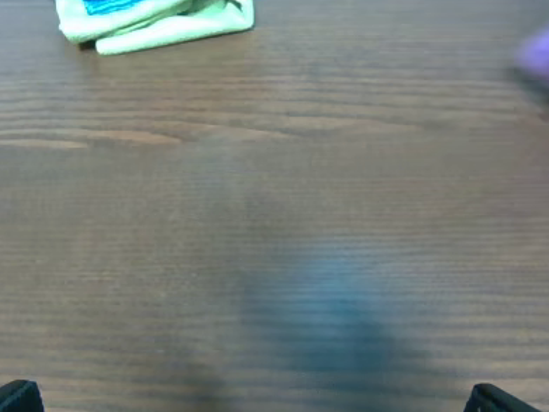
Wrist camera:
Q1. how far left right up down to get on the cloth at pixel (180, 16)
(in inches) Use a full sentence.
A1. Aligning the claw with the cloth at pixel (180, 16) in the tool frame takes 2.1 in to the left and 3.0 in up.

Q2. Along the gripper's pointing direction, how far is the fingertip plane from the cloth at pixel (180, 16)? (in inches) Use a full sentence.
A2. In the pointing direction, the distance still to close between the jaws and the cloth at pixel (180, 16) is 13.4 in.

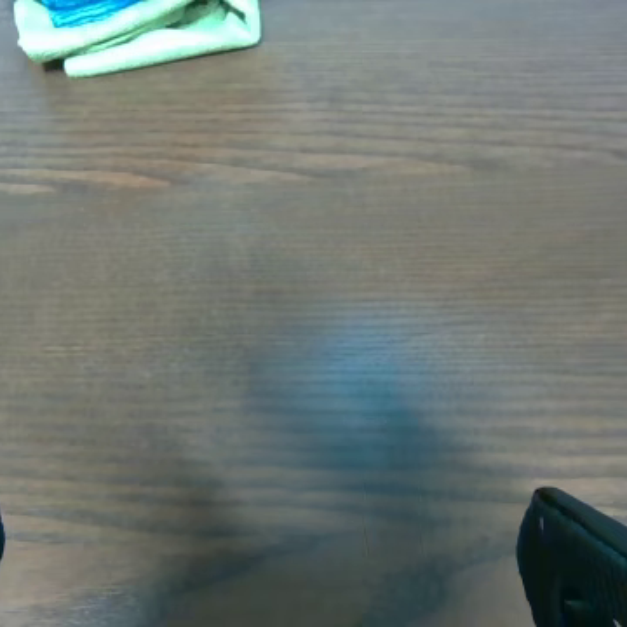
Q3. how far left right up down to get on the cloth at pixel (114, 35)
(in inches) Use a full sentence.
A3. Aligning the claw with the cloth in the tool frame takes 3.4 in to the left and 2.9 in up.

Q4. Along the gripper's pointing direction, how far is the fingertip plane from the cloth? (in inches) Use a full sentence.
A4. In the pointing direction, the distance still to close between the jaws and the cloth is 12.6 in.

